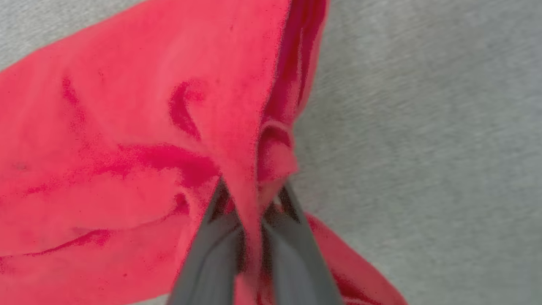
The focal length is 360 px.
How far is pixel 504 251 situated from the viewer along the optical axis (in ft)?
0.471

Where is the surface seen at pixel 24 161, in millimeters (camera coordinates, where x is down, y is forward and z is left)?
(4, 173, 127)

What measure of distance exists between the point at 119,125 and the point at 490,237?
16.2cm

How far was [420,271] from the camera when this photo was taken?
152 mm

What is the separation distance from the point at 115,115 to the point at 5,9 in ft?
0.327

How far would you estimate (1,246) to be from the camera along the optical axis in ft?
0.623

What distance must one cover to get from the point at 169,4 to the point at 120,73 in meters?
0.038

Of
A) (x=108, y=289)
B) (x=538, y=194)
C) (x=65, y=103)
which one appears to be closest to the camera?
(x=538, y=194)

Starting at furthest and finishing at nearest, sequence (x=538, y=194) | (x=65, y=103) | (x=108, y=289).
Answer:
(x=108, y=289) > (x=65, y=103) > (x=538, y=194)

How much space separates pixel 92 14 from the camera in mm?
166

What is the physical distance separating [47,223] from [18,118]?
5.6 cm

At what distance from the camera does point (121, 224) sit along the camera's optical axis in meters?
0.168

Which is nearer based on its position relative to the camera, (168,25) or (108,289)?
(168,25)

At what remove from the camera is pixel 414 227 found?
15.0 cm

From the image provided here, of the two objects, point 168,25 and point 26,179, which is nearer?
point 168,25

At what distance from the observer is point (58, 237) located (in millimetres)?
179

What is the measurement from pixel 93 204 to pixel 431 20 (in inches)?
6.73

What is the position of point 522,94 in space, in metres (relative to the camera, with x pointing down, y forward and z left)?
(-0.022, 0.134, -0.093)

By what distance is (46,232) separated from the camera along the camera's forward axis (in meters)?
0.180

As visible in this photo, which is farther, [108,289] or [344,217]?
[108,289]

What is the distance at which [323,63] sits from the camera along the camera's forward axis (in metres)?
0.146

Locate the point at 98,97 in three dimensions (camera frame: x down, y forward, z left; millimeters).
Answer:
(-26, 157, 79)

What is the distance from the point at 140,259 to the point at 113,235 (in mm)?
19
